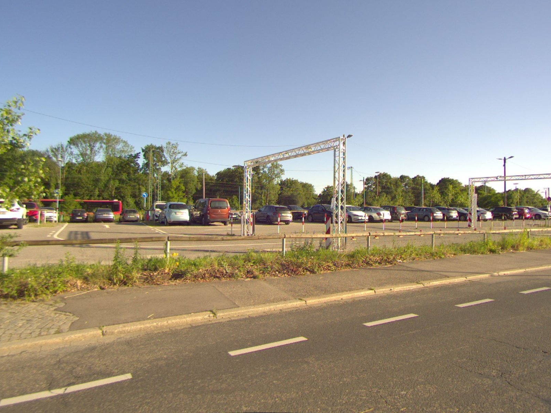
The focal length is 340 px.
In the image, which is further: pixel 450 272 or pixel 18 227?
pixel 18 227

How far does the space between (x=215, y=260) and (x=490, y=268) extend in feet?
22.7

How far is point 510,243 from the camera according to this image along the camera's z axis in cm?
1318

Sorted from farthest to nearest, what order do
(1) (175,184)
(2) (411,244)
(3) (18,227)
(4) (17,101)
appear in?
(1) (175,184) → (3) (18,227) → (2) (411,244) → (4) (17,101)

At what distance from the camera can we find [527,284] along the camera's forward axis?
7.05 meters

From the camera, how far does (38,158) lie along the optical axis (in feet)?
17.8

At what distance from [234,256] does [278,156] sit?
656 cm

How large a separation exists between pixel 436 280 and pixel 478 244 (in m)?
5.87

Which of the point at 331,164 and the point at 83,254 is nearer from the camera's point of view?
the point at 83,254

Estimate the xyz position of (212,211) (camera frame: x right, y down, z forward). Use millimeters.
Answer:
(-4259, 310, 22795)

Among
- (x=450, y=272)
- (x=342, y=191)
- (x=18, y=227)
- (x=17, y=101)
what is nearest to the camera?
(x=17, y=101)

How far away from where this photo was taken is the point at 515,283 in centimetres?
707

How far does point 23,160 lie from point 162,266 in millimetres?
3089

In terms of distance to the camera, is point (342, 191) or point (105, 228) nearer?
point (342, 191)

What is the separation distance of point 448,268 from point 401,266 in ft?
3.55

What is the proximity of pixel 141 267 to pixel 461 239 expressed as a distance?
38.0 ft

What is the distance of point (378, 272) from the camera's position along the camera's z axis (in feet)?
26.4

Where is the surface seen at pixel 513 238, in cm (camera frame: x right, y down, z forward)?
(911, 119, 1330)

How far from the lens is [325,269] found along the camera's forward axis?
826 cm

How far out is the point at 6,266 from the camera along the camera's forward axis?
259 inches

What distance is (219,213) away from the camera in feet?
75.3

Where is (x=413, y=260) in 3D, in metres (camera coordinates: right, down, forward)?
(3.85, 1.46, 9.64)

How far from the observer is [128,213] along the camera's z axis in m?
35.7
